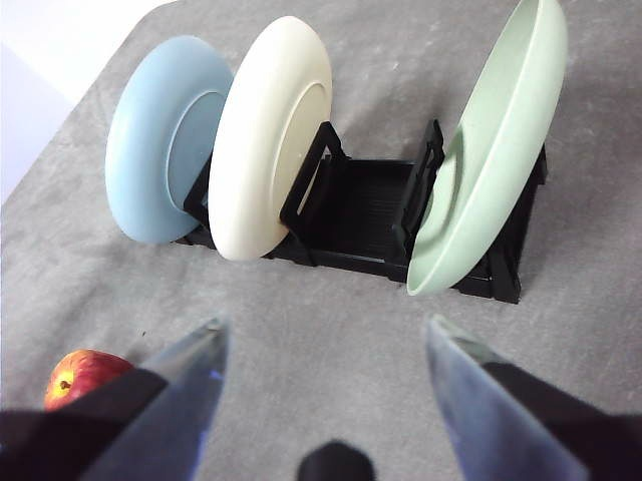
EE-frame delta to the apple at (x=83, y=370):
left by 8.3 inches / down by 6.9 inches / forward by 8.3 inches
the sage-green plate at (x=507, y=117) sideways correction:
right by 3.0 inches
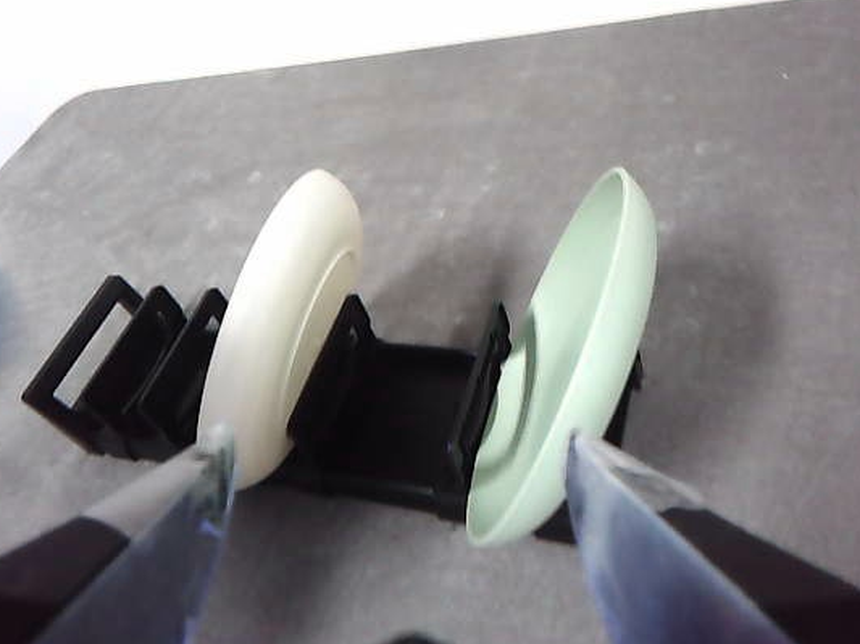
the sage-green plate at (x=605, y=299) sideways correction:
right by 3.0 inches
